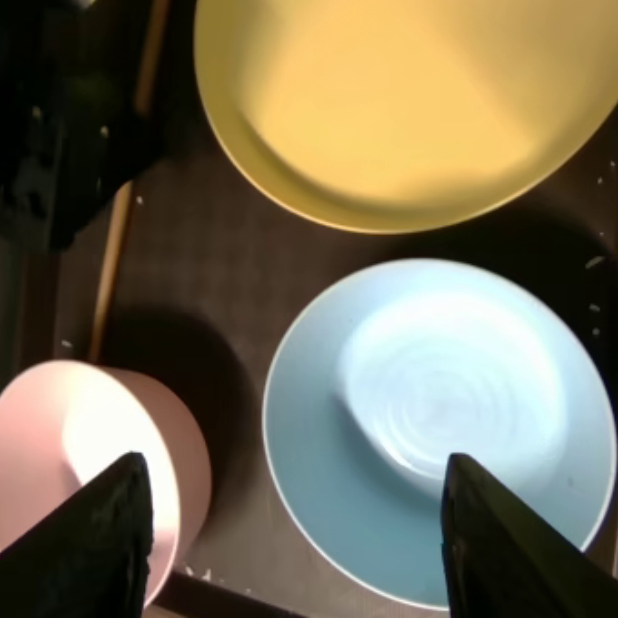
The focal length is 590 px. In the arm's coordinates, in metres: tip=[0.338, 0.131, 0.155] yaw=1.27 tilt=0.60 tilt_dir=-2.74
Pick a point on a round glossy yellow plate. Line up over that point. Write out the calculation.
Round glossy yellow plate: at (409, 82)
Going straight down, the gripper lands at: (448, 383)
Offset right in the picture ~ -0.016 m
Offset up in the picture ~ 0.125 m
Picture right, in the arm's axes = (cos(yaw), sin(yaw)) = (cos(1.27), sin(1.27)) = (0.296, 0.955)
Picture up, in the arm's axes = (-sin(yaw), cos(yaw)) = (-0.955, 0.296)
Move = offset right * picture right + offset up * picture up = -0.016 * (0.296, 0.955) + 0.125 * (-0.955, 0.296) = (-0.124, 0.022) m
New position = tip + move = (0.338, 0.131) + (-0.124, 0.022) = (0.214, 0.153) m
Distance to move = sqrt((-0.124)**2 + 0.022**2) = 0.126 m
Lined up before the move (within 0.02 m)? 0.126 >= 0.02, so no
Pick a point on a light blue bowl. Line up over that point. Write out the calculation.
Light blue bowl: at (429, 366)
Going straight down, the gripper lands at: (448, 383)
Offset right in the picture ~ -0.007 m
Offset up in the picture ~ 0.007 m
Picture right, in the arm's axes = (cos(yaw), sin(yaw)) = (cos(1.27), sin(1.27)) = (0.296, 0.955)
Picture up, in the arm's axes = (-sin(yaw), cos(yaw)) = (-0.955, 0.296)
Move = offset right * picture right + offset up * picture up = -0.007 * (0.296, 0.955) + 0.007 * (-0.955, 0.296) = (-0.009, -0.005) m
New position = tip + move = (0.338, 0.131) + (-0.009, -0.005) = (0.329, 0.126) m
Distance to move = sqrt((-0.009)**2 + (-0.005)**2) = 0.010 m
Lined up before the move (within 0.02 m)? 0.010 < 0.02, so yes
